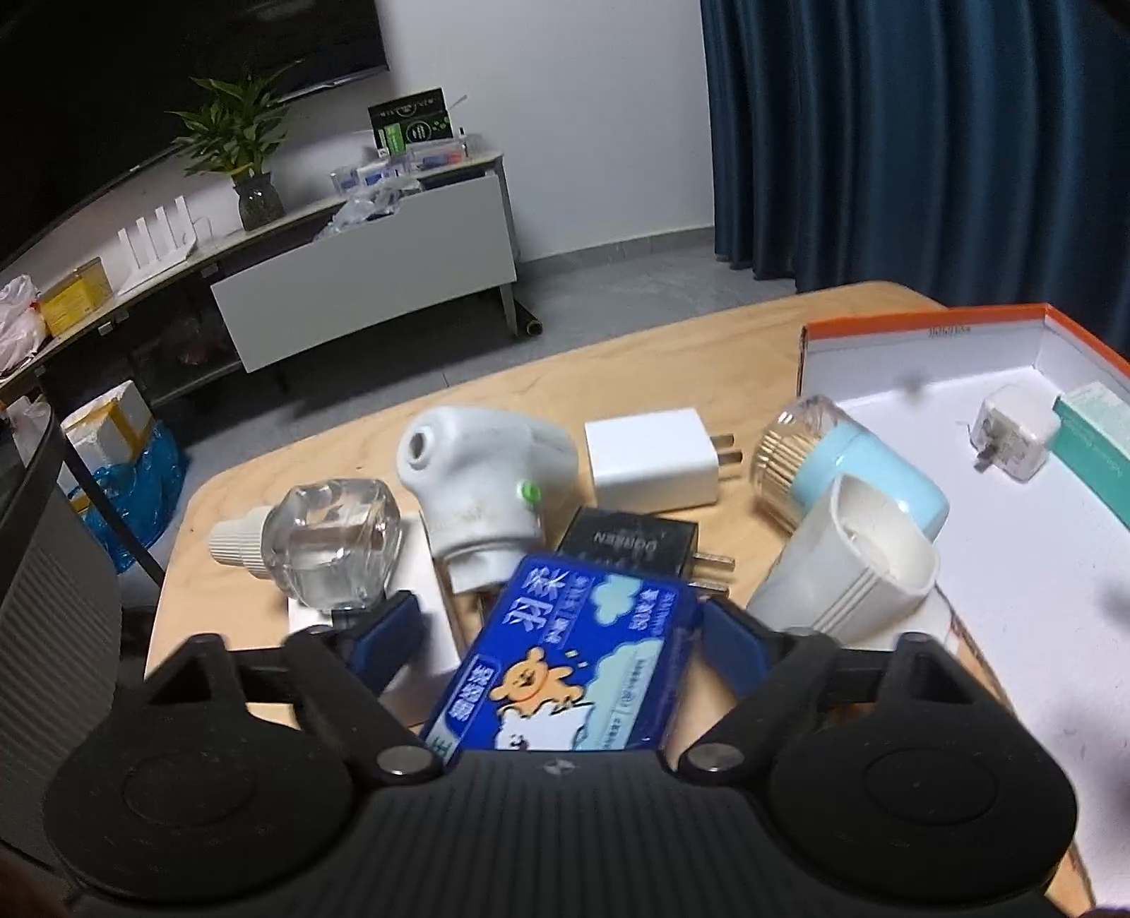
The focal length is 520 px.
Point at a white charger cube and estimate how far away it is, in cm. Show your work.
Pixel: (653, 463)
Edges: (591, 471), (717, 453)
Apparent size = sqrt((717 - 591)**2 + (471 - 453)**2) = 127 px
Actual size ~ 5.1 cm
Distance = focal length * actual size / apparent size = 520 * 5.1 / 127 = 20.9 cm
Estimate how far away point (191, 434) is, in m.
1.168
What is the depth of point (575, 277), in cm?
154.2
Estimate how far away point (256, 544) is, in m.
0.156
